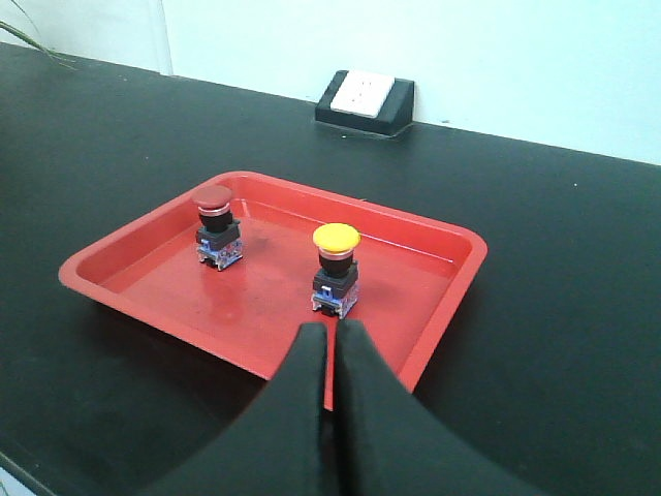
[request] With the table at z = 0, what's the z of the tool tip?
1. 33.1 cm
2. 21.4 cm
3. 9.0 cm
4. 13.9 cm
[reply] 2
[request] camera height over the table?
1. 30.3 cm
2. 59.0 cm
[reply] 1
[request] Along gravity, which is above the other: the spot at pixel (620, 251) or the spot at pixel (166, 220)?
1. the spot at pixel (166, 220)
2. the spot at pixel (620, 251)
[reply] 1
